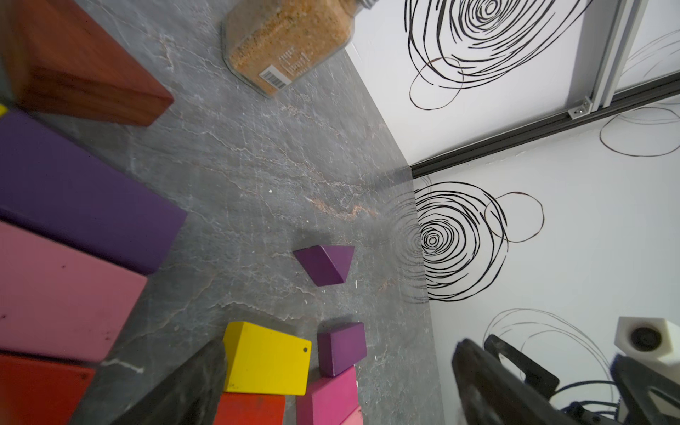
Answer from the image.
what's the side-to-side gap from the fingers to the yellow brick at [266, 359]
Answer in centimetres.
Answer: 4.0 cm left to line up with the yellow brick at [266, 359].
Which vertical way does the arm shift, in its camera's picture, to aim straight at the yellow brick at [266, 359]?
Answer: Move down in the image.
How far forward is the yellow brick at [266, 359], measured from the fingertips along where the gripper points (centimetres)?
Answer: Roughly 2.4 cm ahead of the tips.
